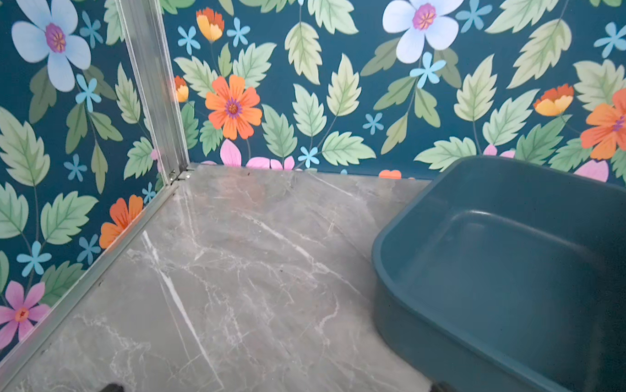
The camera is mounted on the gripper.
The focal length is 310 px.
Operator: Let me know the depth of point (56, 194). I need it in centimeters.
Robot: 30.8
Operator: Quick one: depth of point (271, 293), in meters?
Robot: 0.265
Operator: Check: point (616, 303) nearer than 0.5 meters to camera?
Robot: Yes.
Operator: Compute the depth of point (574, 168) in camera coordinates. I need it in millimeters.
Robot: 449
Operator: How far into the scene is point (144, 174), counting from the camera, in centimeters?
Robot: 45.8
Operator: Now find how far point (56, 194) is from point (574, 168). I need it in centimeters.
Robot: 63.6
